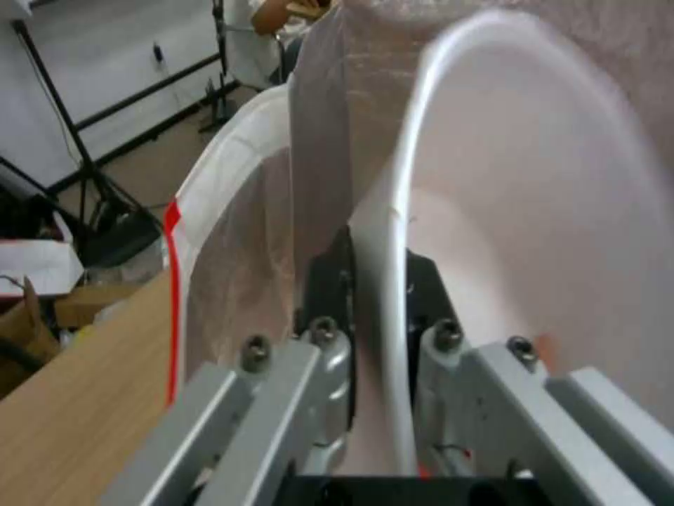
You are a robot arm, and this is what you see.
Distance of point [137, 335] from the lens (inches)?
Roughly 18.9 in from the viewpoint.
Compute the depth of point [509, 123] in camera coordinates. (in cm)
Its depth is about 19.4 cm.
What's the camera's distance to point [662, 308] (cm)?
About 18.5 cm.
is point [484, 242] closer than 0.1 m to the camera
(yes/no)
No.
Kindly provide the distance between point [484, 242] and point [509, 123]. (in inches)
Looks like 2.2 in.
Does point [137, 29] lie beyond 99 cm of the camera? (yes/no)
Yes.
